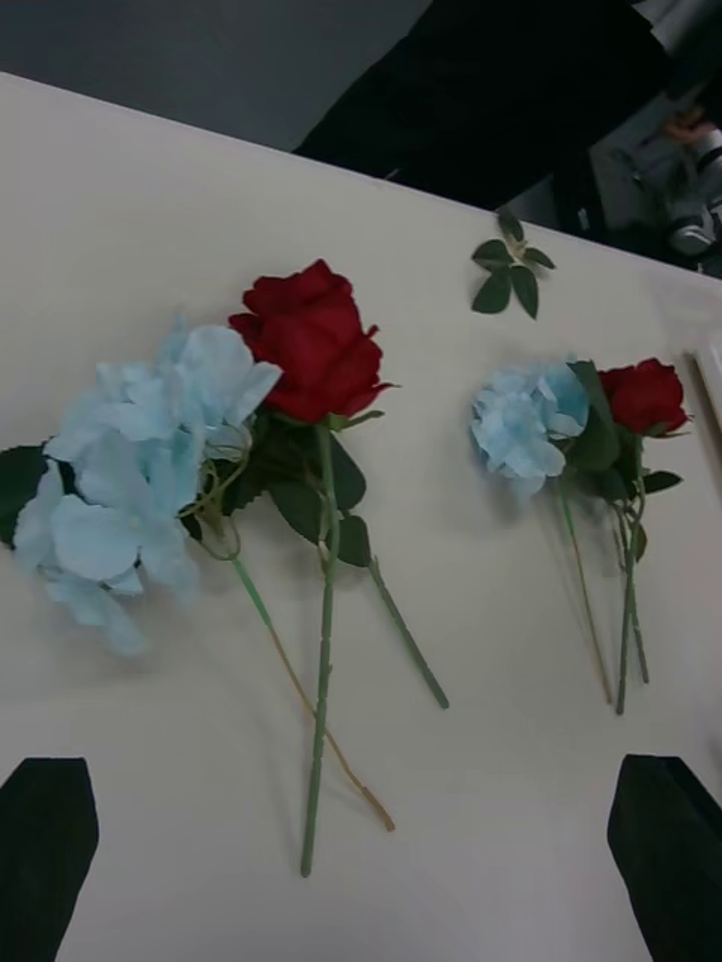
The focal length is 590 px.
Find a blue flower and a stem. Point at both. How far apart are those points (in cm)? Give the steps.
Blue flower: pixel (515, 426), depth: about 47.1 cm
Stem: pixel (375, 568), depth: about 40.2 cm
Difference across the image: about 15.4 cm
Depth difference = 47.1 - 40.2 = 6.9 cm
Distance = sqrt(difference across the image^2 + depth difference^2) = sqrt(15.4^2 + 6.9^2) = 16.9 cm
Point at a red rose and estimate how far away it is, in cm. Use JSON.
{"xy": [322, 349], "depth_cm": 30.1}
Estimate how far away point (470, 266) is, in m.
0.569
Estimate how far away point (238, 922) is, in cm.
29.8
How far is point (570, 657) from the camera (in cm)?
50.2
